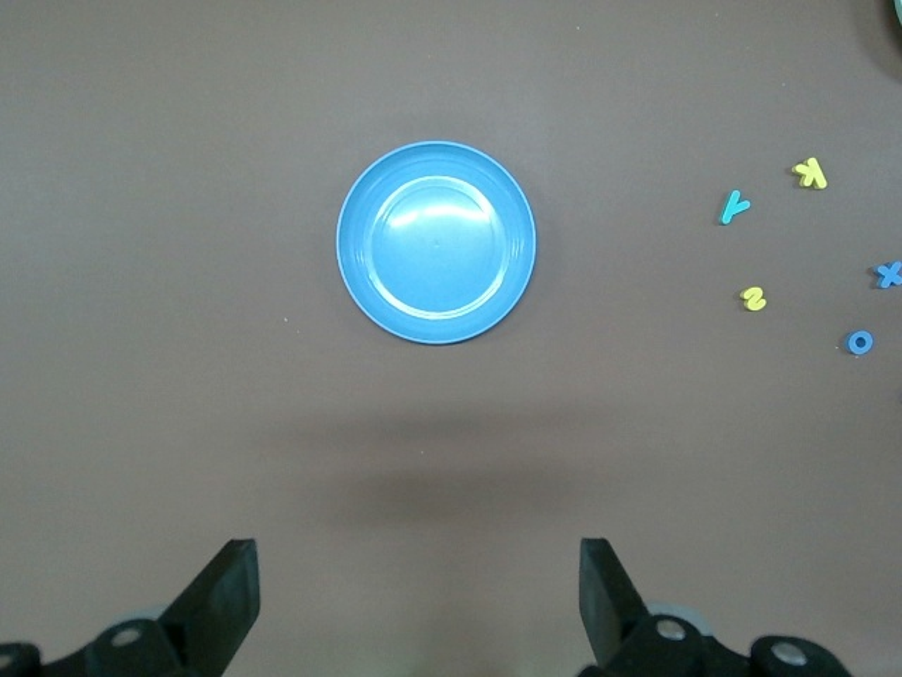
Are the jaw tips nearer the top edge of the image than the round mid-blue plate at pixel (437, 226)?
No.
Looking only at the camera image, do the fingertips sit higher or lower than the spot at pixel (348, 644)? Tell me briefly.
In the camera image, the fingertips appear higher than the spot at pixel (348, 644).
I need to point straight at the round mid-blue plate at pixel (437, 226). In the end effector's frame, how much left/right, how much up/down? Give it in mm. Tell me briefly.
You'd move 8mm to the left and 147mm up.
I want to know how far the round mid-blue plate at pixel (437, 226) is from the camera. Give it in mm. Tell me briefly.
554mm.
